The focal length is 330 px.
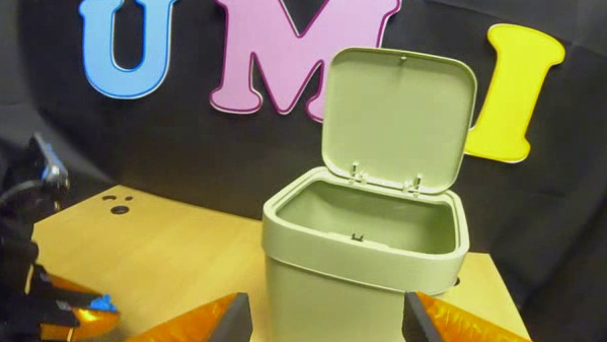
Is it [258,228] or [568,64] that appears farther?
[258,228]

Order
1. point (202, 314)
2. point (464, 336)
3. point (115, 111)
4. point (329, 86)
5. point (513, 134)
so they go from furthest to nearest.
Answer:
point (115, 111) → point (513, 134) → point (329, 86) → point (202, 314) → point (464, 336)

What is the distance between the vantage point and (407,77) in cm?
37.2

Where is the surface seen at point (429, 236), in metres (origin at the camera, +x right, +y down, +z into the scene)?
(0.179, 0.109, 0.433)

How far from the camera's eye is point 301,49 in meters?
0.552

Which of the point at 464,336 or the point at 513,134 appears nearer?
the point at 464,336

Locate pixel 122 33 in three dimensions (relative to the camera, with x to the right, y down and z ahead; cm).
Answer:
(-42.3, -34.7, 59.6)

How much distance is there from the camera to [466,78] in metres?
0.341

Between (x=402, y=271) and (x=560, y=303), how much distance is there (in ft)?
2.359

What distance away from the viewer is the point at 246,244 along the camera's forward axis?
70.2 centimetres

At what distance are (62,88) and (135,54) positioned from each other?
0.304m

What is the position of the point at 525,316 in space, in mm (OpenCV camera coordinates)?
(627, 486, 684)

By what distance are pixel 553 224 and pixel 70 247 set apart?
3.664 feet

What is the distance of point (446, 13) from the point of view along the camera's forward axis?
1.505 feet

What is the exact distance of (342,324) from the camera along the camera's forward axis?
0.980ft

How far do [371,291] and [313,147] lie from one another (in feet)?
1.366

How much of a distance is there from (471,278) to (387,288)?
1.571ft

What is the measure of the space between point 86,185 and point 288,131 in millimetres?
695

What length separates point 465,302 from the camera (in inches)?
21.04

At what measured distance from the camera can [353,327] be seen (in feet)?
0.967

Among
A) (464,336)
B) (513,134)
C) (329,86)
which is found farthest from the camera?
(513,134)

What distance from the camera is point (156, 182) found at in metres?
0.814

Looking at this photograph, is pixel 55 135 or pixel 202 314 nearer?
pixel 202 314
